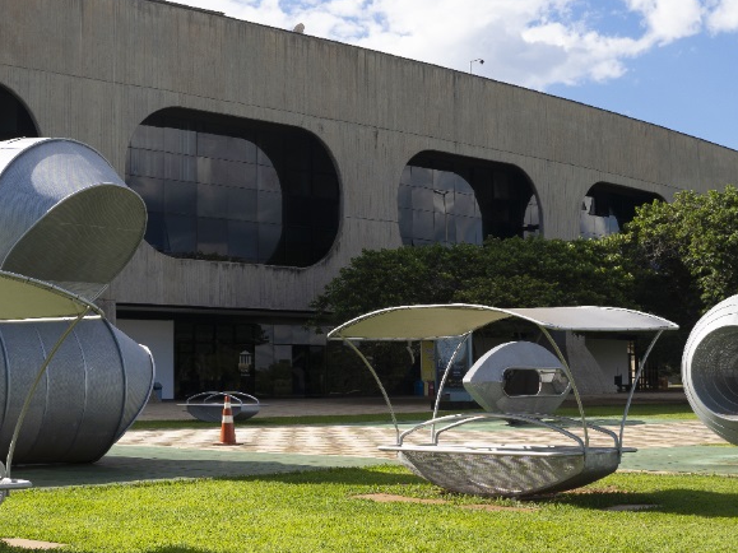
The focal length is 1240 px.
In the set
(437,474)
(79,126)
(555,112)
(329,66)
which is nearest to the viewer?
(437,474)

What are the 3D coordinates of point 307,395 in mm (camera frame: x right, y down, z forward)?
(-2624, 5039, 52697)

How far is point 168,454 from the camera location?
70.7ft

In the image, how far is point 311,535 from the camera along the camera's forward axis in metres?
10.6

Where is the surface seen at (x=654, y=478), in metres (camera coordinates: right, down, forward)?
(3.69, 2.62, 16.50)

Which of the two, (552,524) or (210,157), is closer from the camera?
(552,524)

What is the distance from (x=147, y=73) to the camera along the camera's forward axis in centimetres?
4529

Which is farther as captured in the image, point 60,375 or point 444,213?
point 444,213

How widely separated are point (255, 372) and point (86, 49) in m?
15.4

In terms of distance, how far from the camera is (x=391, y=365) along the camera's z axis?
51369 mm

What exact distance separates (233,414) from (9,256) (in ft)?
62.8

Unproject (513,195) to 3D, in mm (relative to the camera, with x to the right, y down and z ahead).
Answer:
(7024, -3995, 61522)

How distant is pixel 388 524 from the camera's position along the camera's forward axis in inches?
446

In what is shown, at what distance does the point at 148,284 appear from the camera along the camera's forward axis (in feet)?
150

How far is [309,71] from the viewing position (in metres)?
50.4

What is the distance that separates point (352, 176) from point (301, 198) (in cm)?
242

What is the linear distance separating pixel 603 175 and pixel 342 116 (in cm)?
1804

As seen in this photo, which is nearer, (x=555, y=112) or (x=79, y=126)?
(x=79, y=126)

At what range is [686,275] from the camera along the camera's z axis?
52465 millimetres

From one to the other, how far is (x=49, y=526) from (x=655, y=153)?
6071cm

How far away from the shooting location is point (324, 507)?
12.8 meters

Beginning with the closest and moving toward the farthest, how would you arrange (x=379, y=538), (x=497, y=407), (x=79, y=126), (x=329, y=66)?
(x=379, y=538)
(x=497, y=407)
(x=79, y=126)
(x=329, y=66)

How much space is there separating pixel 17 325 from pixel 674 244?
3824cm
